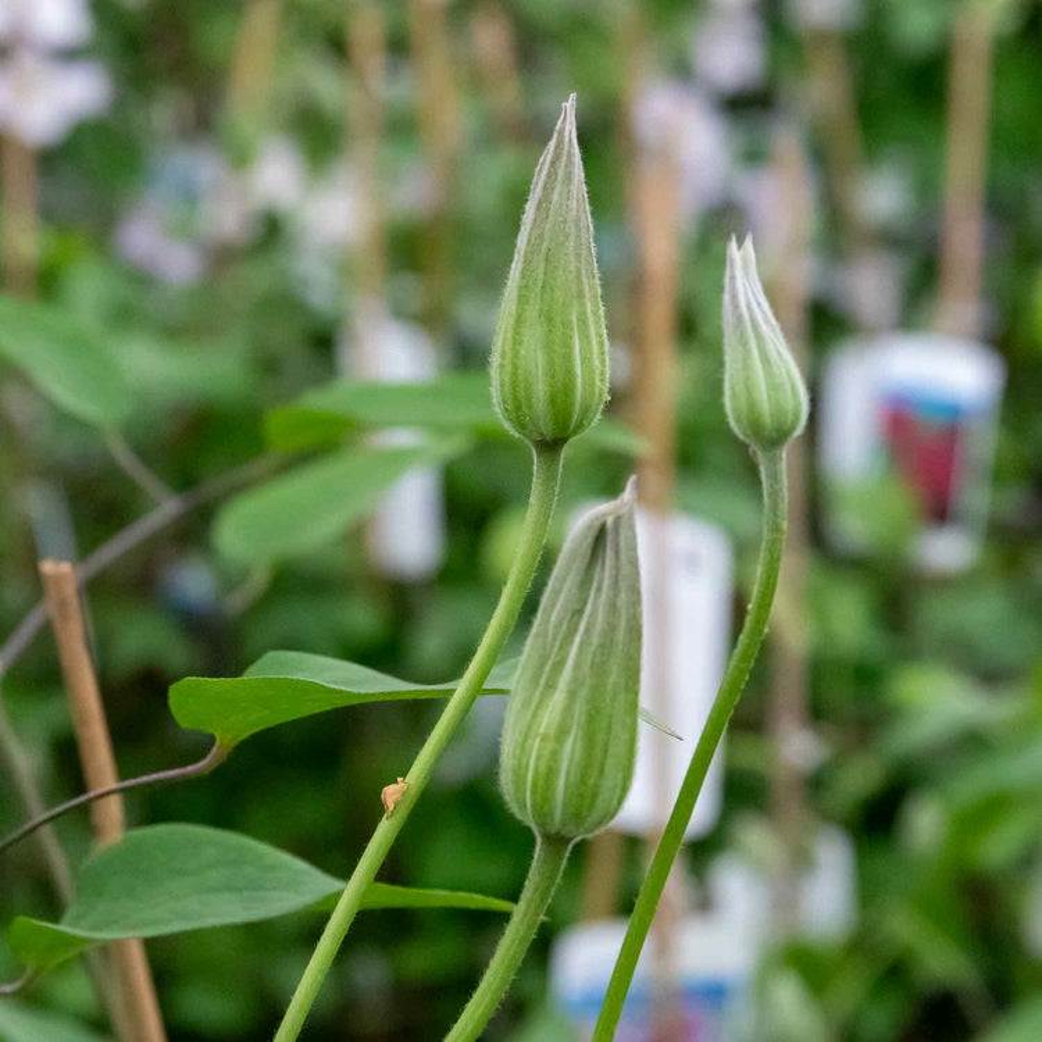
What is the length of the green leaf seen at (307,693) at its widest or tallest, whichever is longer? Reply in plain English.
I'd put the green leaf seen at (307,693) at 6.8 cm.
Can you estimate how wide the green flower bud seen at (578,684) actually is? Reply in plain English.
Somewhere near 1.6 cm.
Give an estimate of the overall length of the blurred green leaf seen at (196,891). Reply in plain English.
I'd guess 7.1 cm.
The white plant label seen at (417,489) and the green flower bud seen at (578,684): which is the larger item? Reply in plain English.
The white plant label, I'd say.
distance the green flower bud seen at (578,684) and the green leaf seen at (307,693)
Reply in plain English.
Straight line: 3.7 cm.
